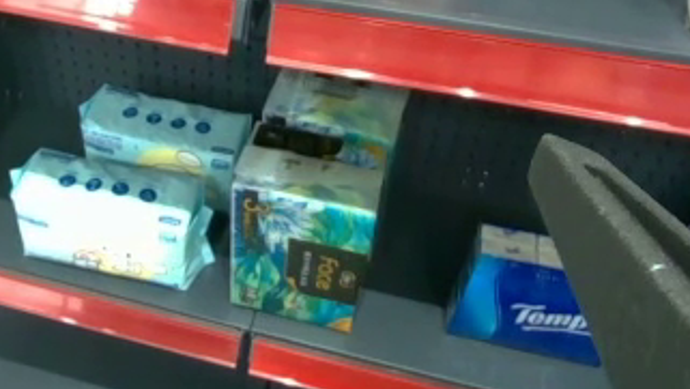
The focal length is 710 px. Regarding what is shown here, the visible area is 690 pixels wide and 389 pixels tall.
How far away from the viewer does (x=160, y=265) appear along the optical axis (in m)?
0.692

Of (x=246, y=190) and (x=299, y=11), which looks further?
(x=246, y=190)

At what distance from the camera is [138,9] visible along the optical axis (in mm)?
443

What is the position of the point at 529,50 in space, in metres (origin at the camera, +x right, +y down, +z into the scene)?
(0.105, -0.084, 0.438)

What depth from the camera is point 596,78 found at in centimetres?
44.2

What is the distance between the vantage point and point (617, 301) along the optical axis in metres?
0.116

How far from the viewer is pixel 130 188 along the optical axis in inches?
27.08

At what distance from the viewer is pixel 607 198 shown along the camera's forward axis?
125 mm

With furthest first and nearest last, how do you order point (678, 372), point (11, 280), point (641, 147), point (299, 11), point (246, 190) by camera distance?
point (641, 147), point (11, 280), point (246, 190), point (299, 11), point (678, 372)

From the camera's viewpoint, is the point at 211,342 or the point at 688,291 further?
the point at 211,342

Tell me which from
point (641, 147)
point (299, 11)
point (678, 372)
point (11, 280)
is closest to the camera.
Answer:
point (678, 372)

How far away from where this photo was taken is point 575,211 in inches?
5.07

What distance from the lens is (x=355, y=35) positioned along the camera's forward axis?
1.443 ft

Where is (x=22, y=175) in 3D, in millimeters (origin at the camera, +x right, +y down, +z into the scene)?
(-327, -20, 675)

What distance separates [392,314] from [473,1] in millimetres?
384

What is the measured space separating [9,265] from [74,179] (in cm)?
12.0

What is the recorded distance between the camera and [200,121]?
76.4 cm

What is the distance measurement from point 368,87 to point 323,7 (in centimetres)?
28.7

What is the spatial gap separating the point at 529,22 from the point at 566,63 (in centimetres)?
3.2

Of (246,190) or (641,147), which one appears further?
(641,147)

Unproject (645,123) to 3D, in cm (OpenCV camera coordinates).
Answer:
(17.1, -4.2, 44.9)

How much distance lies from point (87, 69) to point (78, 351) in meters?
0.430

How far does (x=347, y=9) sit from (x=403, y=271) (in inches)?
16.39
